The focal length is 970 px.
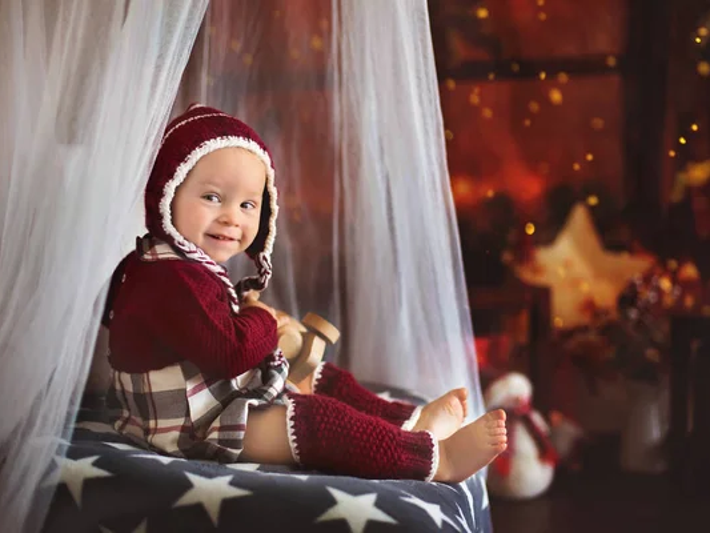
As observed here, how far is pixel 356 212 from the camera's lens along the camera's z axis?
6.34 feet

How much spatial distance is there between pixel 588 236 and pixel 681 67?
1.89 ft

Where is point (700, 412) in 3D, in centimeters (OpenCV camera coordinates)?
(93, 39, 262)

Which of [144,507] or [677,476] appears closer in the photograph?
[144,507]

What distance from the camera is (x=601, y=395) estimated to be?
2.98 metres

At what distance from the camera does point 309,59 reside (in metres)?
1.81

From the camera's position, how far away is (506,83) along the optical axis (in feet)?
10.0

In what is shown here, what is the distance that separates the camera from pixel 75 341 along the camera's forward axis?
1300 mm

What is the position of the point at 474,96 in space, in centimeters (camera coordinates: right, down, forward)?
(38, -54, 307)

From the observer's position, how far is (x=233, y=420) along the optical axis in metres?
1.37

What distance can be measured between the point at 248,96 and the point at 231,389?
662mm

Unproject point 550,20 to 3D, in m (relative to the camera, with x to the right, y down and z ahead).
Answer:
(0.61, -0.76, 3.02)

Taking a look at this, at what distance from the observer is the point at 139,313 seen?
1.39m

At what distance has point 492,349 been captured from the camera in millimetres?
2916

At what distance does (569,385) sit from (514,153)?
743 millimetres

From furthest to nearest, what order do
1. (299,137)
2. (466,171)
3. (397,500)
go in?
1. (466,171)
2. (299,137)
3. (397,500)

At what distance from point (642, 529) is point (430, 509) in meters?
1.14

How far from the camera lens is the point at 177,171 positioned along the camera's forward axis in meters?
1.41

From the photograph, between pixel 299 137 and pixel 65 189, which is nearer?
pixel 65 189

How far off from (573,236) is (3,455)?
2.15 m

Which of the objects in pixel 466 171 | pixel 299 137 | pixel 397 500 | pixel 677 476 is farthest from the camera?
pixel 466 171

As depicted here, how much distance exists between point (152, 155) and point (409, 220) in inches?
22.3
